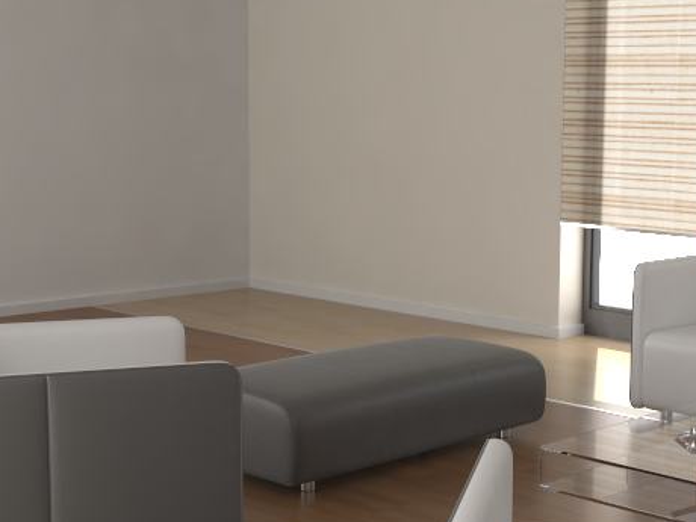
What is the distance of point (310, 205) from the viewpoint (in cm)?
880

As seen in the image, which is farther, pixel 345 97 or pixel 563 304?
pixel 345 97

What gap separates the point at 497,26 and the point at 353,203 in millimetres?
1593

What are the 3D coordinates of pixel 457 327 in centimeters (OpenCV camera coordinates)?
(63, 38, 770)

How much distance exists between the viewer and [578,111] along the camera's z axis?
23.3 feet

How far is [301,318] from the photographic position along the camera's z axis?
316 inches

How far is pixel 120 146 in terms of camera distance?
28.0 ft

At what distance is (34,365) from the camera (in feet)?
12.9

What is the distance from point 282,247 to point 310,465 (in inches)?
186

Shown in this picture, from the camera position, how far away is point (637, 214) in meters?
6.87

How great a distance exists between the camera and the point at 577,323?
7464mm

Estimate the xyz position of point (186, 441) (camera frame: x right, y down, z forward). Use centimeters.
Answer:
(-39, 44, 337)

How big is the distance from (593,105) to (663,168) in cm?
55

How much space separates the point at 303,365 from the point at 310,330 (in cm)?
272

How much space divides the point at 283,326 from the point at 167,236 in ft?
4.71

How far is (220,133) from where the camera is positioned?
905 cm

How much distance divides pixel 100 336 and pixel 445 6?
4349mm

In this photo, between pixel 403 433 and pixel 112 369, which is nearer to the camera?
pixel 112 369

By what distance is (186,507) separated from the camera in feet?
11.1

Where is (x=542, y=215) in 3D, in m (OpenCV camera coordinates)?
(1.07, -0.25, 7.37)

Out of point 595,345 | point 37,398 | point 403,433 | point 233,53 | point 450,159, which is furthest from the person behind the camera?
point 233,53

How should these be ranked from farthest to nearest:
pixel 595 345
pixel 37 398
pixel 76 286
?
pixel 76 286 > pixel 595 345 > pixel 37 398
